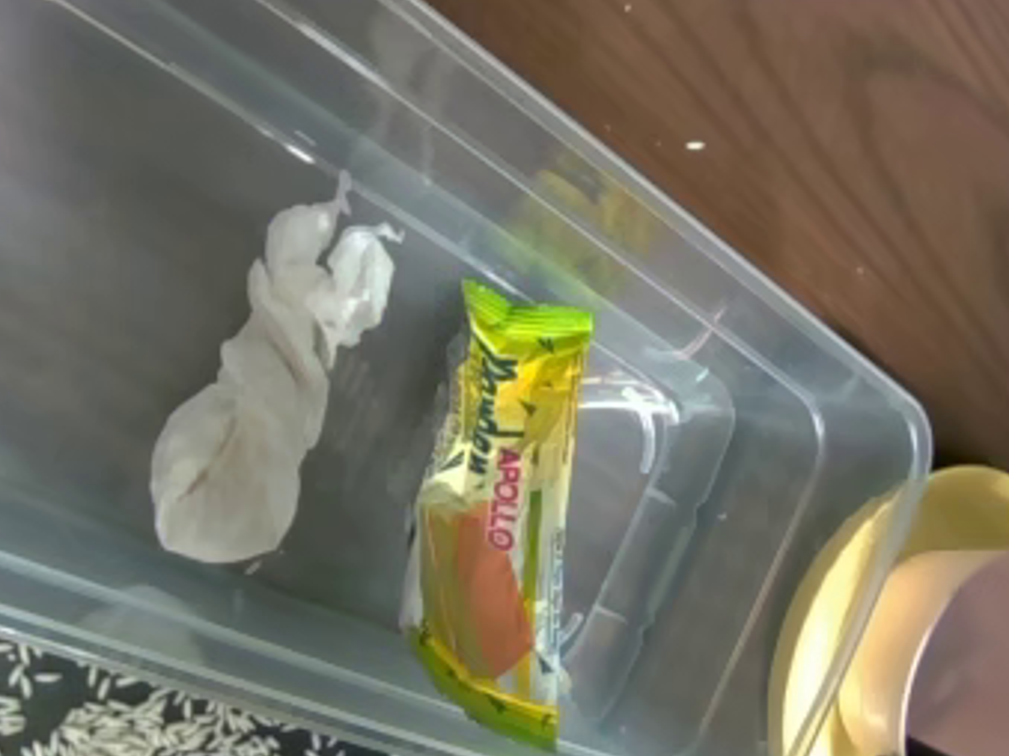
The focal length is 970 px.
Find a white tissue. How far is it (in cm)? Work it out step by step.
Position in the image: (242, 430)
Edges: (192, 556), (345, 204)
Apparent size = √((345 − 192)² + (556 − 204)²) = 384 px
Real size ≈ 10.1 cm
Distance from the camera = focal length × real size ÷ apparent size = 970 × 10.1 ÷ 384 = 25.5 cm
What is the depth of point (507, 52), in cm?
29.9
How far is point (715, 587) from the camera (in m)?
0.328
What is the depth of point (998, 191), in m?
0.421
